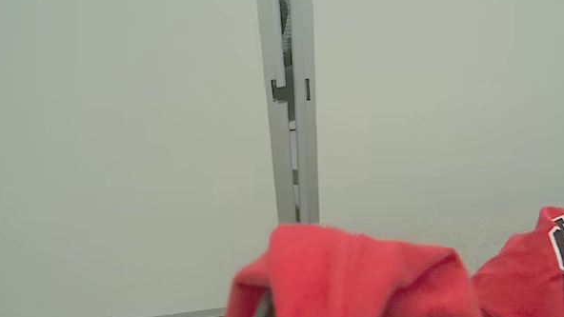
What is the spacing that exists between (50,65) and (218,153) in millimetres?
290

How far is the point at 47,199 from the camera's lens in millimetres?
800

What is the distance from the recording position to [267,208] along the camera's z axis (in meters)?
0.851

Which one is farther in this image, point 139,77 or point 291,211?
point 291,211

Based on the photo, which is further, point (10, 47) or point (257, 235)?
point (257, 235)

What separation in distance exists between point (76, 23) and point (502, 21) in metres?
0.681

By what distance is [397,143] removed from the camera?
0.841m

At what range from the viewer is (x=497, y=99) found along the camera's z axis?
2.753ft

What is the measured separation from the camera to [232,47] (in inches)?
30.49

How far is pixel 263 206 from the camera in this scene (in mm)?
849

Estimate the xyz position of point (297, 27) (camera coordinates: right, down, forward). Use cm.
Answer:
(2.5, -20.6, 77.6)

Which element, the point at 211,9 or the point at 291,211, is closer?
the point at 211,9

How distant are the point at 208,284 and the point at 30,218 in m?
0.330

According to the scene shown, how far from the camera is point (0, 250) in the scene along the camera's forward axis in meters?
0.814

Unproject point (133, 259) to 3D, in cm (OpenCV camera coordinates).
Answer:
(-27.3, 18.7, 84.8)

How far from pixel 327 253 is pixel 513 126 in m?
0.869

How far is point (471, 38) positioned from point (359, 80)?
7.86 inches

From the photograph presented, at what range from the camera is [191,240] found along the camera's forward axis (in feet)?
2.789

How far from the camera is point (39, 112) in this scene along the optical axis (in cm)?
76.4

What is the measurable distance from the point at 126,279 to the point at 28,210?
20.5 cm

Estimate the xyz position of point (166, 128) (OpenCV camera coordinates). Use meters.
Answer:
(-0.192, -0.047, 0.794)
